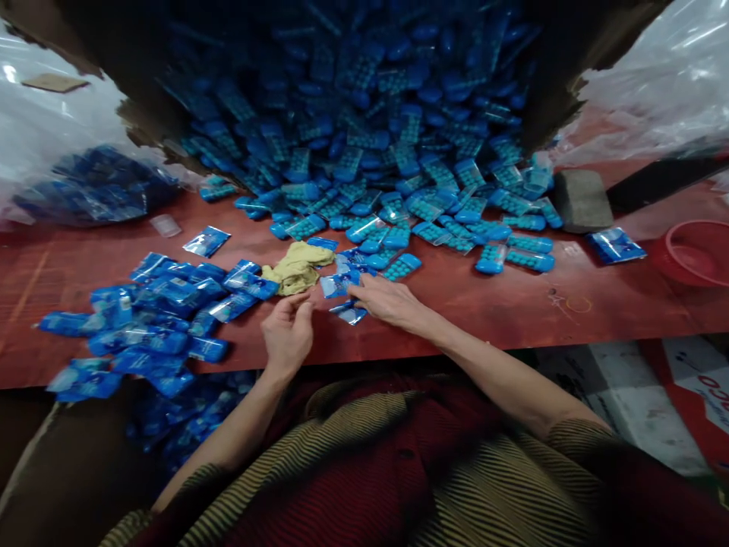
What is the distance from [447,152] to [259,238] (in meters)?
0.409

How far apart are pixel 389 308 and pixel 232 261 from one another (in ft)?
1.006

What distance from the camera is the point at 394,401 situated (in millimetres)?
287

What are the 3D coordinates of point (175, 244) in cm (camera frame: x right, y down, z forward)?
(-35.1, -7.1, 44.1)

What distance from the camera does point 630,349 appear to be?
742 millimetres

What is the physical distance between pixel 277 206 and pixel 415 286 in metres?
0.317

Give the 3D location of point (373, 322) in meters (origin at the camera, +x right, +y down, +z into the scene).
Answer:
(0.014, 0.098, 0.362)

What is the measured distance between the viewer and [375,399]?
0.958 feet

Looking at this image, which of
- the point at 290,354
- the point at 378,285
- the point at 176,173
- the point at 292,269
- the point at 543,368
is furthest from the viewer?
the point at 543,368

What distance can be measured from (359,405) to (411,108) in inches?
22.89

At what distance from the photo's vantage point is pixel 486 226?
399mm

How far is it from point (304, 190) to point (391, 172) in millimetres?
171

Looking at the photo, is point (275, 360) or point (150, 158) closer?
point (275, 360)

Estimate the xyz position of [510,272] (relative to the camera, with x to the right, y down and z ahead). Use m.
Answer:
(0.239, -0.002, 0.394)

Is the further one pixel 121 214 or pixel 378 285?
pixel 121 214

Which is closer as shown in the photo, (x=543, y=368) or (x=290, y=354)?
(x=290, y=354)

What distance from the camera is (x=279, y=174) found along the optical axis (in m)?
0.422

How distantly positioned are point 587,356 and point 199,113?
4.008 feet

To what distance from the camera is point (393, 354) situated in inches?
13.49

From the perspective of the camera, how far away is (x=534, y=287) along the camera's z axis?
0.380m

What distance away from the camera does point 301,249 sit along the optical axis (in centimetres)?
40.9

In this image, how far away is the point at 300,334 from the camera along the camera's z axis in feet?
0.915

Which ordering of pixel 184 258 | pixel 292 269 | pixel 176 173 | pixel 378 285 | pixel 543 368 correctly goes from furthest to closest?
1. pixel 543 368
2. pixel 176 173
3. pixel 184 258
4. pixel 292 269
5. pixel 378 285
